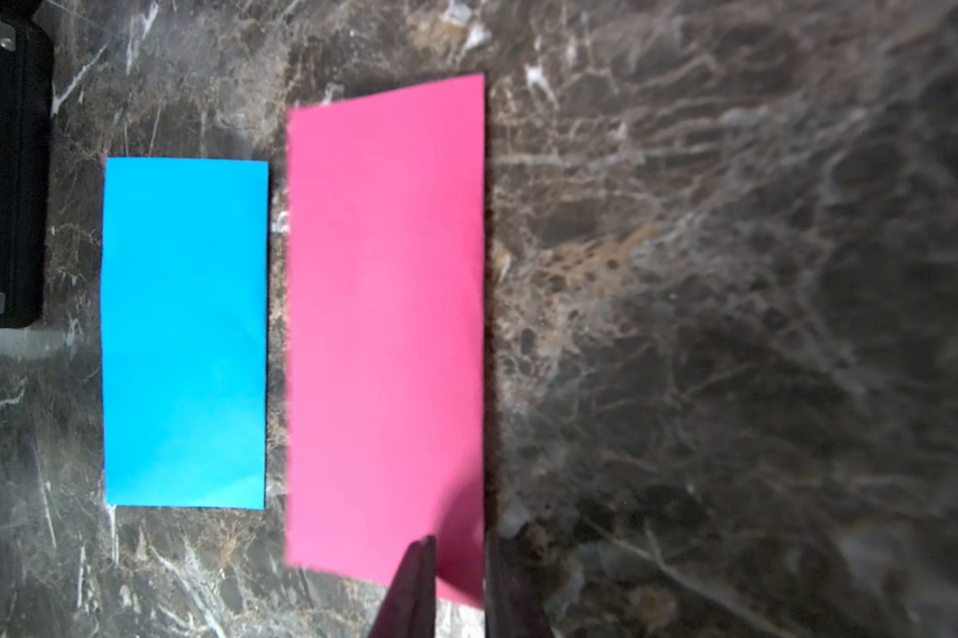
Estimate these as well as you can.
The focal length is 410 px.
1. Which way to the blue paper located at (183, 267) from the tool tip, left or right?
left
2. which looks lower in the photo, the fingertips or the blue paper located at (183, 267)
the fingertips
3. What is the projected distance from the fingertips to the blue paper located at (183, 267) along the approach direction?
80 mm
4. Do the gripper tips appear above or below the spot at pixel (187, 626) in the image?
above
